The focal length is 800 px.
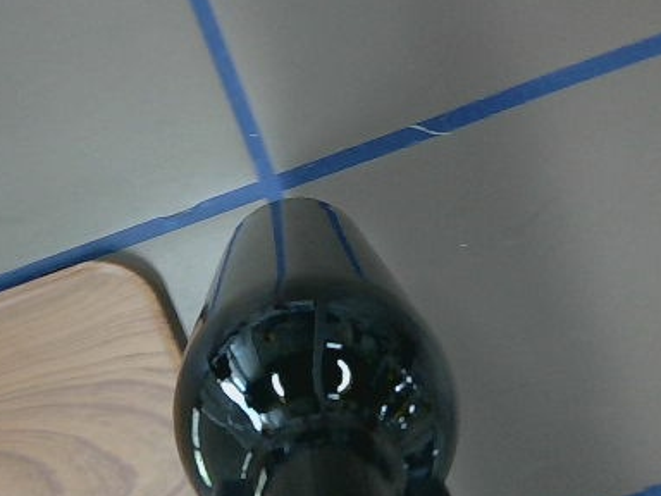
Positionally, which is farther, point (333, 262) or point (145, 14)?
point (145, 14)

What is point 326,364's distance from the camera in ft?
0.595

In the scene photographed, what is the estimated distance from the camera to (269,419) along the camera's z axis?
0.576 feet

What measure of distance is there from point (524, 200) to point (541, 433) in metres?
0.133

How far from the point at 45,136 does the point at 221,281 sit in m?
0.241

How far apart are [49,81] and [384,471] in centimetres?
34.2

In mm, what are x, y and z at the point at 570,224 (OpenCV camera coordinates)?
(128, -13, 440)

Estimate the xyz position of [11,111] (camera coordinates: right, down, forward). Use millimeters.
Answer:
(-177, -76, 430)

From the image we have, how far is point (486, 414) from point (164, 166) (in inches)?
9.01

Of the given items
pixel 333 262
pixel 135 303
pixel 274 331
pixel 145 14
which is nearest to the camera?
pixel 274 331

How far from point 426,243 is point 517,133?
0.075 m

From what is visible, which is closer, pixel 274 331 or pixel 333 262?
pixel 274 331

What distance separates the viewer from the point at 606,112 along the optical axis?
1.407ft

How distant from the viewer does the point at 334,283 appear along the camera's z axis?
200mm

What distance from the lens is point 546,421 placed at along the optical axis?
0.462 meters

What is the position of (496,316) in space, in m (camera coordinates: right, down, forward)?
(0.091, 0.038, 0.450)

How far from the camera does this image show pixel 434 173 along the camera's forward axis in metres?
0.436

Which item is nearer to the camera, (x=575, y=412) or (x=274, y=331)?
(x=274, y=331)

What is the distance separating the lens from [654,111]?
0.429 metres

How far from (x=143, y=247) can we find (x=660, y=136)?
283 millimetres

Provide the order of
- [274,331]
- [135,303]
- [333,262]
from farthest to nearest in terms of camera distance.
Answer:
[135,303] > [333,262] > [274,331]

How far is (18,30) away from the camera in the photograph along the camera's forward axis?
422 mm

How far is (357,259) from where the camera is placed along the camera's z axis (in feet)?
0.771
